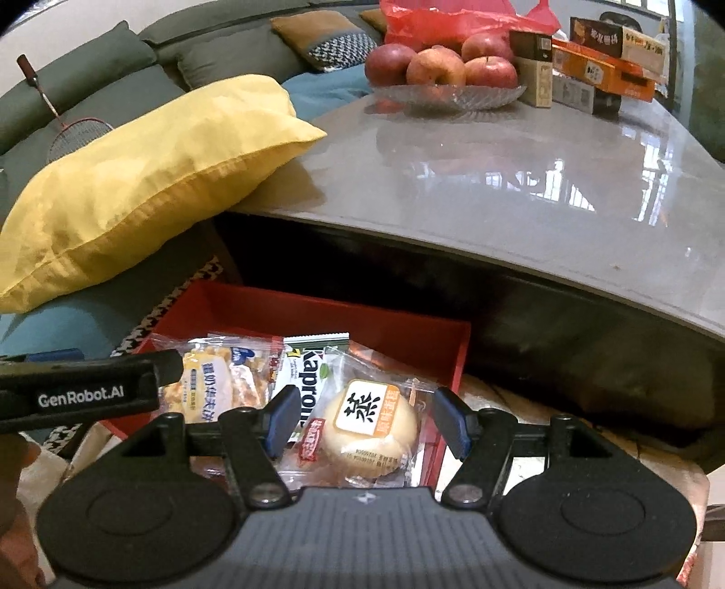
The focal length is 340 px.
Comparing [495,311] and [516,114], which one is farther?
[516,114]

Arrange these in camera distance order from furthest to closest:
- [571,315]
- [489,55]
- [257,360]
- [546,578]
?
[489,55]
[257,360]
[571,315]
[546,578]

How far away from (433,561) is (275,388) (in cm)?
22.3

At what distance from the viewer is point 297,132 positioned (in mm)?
212

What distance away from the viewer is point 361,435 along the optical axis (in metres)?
0.175

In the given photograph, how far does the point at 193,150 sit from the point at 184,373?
0.163m

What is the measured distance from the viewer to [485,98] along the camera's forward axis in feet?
1.150

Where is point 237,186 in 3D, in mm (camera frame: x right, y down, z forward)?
(-99, -99, 234)

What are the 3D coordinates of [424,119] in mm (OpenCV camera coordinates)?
(75, -247, 375)

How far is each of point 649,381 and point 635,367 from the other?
0.067 feet

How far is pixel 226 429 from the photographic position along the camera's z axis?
82 millimetres

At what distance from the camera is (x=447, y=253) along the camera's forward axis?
19.9cm

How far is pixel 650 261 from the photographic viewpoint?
0.154m

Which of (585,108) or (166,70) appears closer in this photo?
(585,108)

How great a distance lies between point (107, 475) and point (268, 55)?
4.361ft

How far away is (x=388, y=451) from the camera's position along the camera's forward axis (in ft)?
0.567

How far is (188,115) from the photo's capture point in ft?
0.768

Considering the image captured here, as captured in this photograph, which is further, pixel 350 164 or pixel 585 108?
pixel 585 108

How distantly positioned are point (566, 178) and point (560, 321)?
13.3 centimetres

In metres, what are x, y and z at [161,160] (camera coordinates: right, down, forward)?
(-0.158, -0.119, 0.207)

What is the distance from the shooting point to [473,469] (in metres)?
0.066

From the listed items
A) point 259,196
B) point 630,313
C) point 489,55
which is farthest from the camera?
point 489,55

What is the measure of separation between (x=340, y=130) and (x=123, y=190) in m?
0.269
